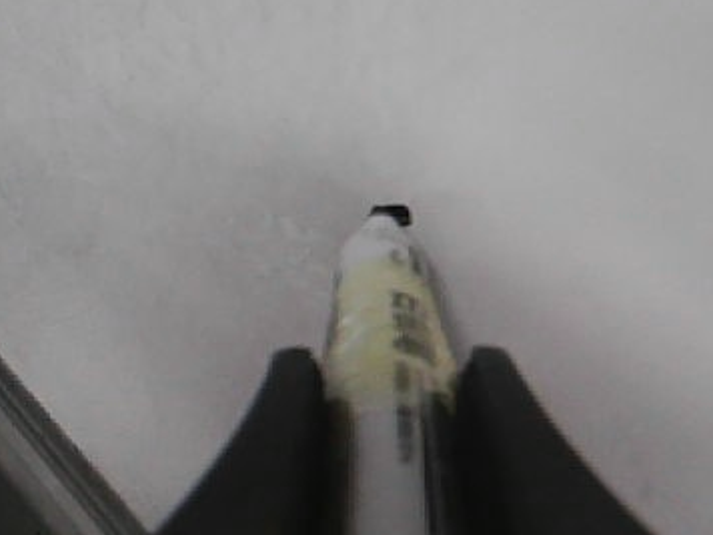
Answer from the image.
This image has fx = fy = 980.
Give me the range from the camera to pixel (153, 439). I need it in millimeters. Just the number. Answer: 227
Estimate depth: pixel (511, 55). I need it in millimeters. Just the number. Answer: 168
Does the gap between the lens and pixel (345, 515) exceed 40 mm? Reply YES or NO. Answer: YES
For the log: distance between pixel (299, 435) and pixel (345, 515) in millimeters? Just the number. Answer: 9
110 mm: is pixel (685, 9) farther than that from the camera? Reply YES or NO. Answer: YES
